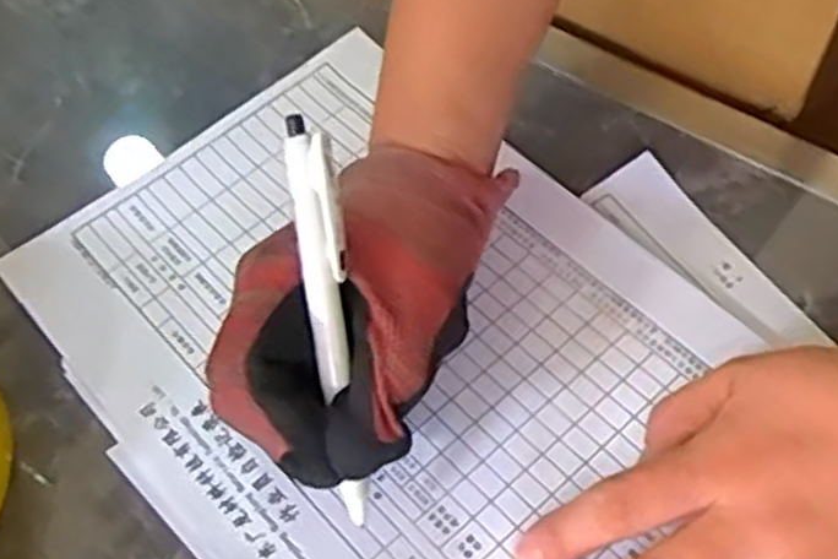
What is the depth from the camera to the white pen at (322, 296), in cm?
30.1
